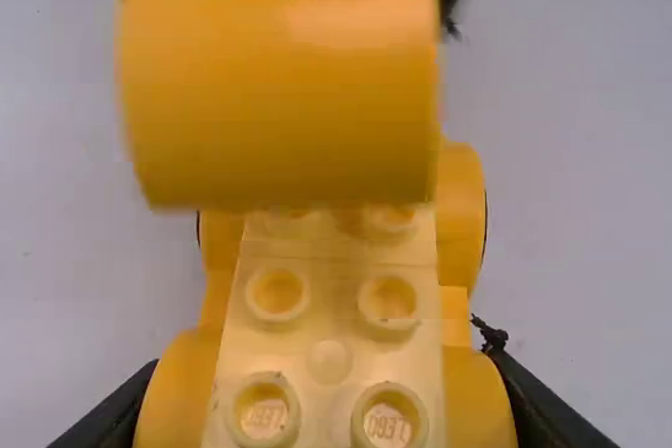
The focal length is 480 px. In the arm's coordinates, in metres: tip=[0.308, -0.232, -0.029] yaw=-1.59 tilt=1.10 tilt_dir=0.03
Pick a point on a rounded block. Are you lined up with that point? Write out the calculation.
Rounded block: pixel (285, 79)
Where the gripper would land if lowered straight down: (322, 379)
Error right in the image: about 0.003 m
Error up in the image: about 0.009 m
Image right, in the arm's axes = (cos(yaw), sin(yaw)) = (cos(-1.59), sin(-1.59)) = (-0.019, -1.000)
Image up, in the arm's axes = (-sin(yaw), cos(yaw)) = (1.000, -0.019)
Move = error right * image right + error up * image up = 0.003 * (-0.019, -1.000) + 0.009 * (1.000, -0.019) = (0.009, -0.003) m
New position = tip + move = (0.308, -0.232) + (0.009, -0.003) = (0.317, -0.235) m
Length of the move = sqrt(0.009^2 + (-0.003)^2) = 0.009 m
Lined up (within 0.02 m)? 0.009 < 0.02, so yes
